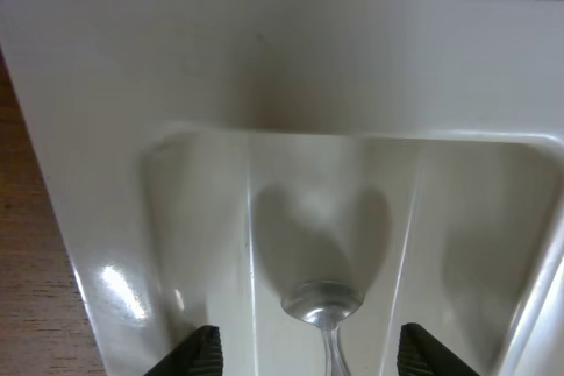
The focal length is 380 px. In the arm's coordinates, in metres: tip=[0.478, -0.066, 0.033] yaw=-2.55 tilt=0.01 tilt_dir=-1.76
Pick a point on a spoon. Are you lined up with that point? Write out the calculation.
Spoon: pixel (320, 302)
Going straight down, the gripper lands at: (309, 260)
Error right in the image ≈ 0.004 m
Error up in the image ≈ -0.014 m
Image right, in the arm's axes = (cos(yaw), sin(yaw)) = (cos(-2.55), sin(-2.55)) = (-0.830, -0.558)
Image up, in the arm's axes = (-sin(yaw), cos(yaw)) = (0.558, -0.830)
Move = error right × image right + error up × image up = 0.004 × (-0.830, -0.558) + (-0.014) × (0.558, -0.830) = (-0.011, 0.009) m
New position = tip + move = (0.478, -0.066) + (-0.011, 0.009) = (0.467, -0.057) m
Length of the move = √((-0.011)² + 0.009²) = 0.014 m
Lined up (within 0.02 m)? 0.014 < 0.02, so yes
